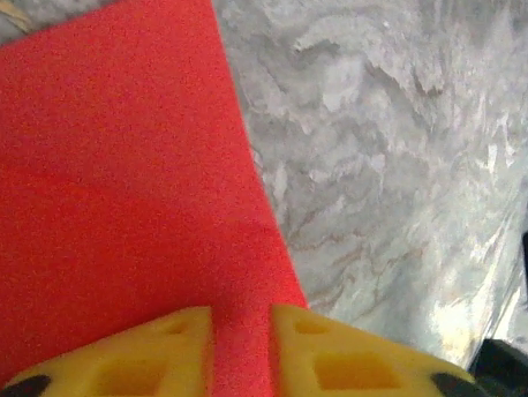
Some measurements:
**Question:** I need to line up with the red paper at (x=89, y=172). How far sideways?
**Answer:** Something like 2 cm to the left.

